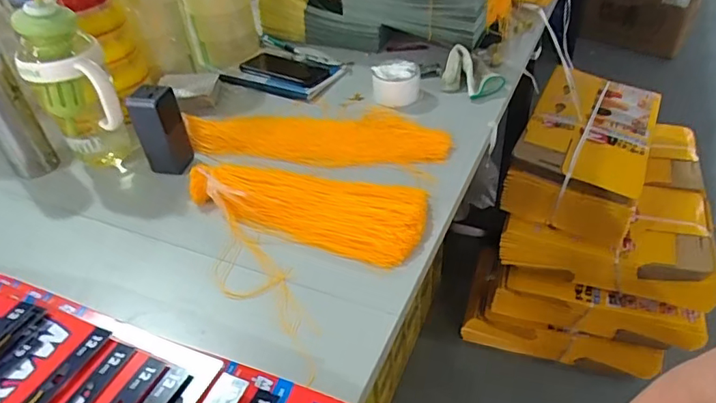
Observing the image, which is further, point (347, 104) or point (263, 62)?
point (263, 62)

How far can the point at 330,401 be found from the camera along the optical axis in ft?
1.61

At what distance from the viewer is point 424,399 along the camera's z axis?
1281 mm

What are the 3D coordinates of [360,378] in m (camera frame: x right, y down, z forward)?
(0.003, 0.185, 0.554)

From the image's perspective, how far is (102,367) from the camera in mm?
488

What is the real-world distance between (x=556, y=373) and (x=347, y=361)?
94.9 cm

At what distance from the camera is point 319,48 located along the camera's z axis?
111.0 centimetres

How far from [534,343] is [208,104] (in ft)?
3.16

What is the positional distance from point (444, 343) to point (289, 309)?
34.52 inches

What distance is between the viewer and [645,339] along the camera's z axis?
47.68 inches

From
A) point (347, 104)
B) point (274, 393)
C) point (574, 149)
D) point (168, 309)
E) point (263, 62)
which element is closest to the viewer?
point (274, 393)

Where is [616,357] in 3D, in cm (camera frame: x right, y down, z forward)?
(63.4, 38.3, 126.3)

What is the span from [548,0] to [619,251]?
620 millimetres

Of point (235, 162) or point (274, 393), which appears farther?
point (235, 162)

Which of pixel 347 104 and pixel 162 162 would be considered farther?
pixel 347 104

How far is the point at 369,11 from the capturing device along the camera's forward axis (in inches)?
40.79

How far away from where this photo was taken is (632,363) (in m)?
1.25

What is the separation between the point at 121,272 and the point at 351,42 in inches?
25.93

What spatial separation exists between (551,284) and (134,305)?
0.93 metres

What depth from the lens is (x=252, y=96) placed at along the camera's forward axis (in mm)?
974

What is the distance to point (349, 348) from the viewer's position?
1.893ft

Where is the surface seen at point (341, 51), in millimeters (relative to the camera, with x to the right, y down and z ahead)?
(-33, -312, 1115)

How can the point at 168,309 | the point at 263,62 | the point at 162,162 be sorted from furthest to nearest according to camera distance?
the point at 263,62 → the point at 162,162 → the point at 168,309
